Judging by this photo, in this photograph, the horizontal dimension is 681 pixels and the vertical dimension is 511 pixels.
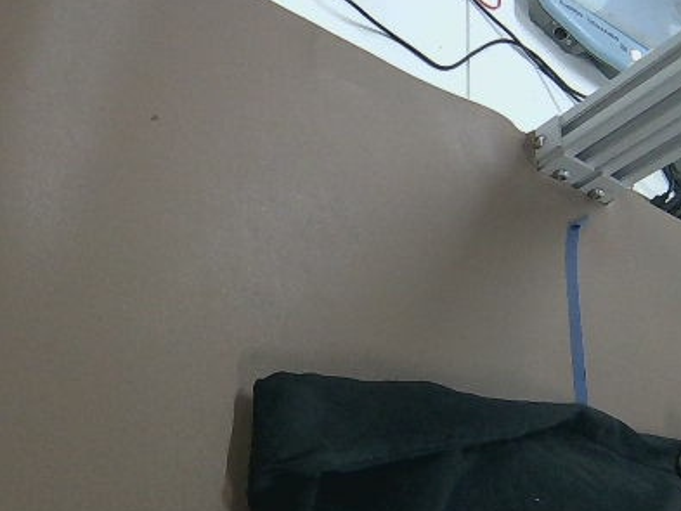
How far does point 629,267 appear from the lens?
55.1 centimetres

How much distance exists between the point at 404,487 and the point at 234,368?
0.320 feet

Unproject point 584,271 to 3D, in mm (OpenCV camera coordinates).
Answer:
(154, 10, 524)

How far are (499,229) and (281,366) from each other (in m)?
0.187

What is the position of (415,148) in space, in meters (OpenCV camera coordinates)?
(0.044, -0.064, 0.481)

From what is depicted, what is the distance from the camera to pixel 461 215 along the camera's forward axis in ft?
1.573

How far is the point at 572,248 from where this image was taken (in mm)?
525

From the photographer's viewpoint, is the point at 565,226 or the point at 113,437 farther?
the point at 565,226

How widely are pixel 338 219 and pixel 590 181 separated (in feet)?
0.650

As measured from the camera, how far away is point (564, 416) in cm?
44.9

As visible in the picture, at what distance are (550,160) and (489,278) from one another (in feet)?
0.337

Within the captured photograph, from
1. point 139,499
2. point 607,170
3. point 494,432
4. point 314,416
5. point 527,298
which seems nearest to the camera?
point 139,499

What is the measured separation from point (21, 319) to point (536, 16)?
66.4 cm

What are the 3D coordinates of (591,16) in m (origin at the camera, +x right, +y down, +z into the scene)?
(0.257, -0.246, 0.847)

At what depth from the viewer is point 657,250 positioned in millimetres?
579

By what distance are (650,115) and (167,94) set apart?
28.2cm

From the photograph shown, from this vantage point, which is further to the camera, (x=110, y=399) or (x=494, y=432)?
(x=494, y=432)

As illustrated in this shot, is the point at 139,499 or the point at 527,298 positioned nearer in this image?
the point at 139,499

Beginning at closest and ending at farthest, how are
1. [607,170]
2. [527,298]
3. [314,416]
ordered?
1. [314,416]
2. [527,298]
3. [607,170]

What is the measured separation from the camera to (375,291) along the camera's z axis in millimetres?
417

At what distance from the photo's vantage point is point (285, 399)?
359mm

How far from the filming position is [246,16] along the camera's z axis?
0.449m

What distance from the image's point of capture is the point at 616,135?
50.5 cm
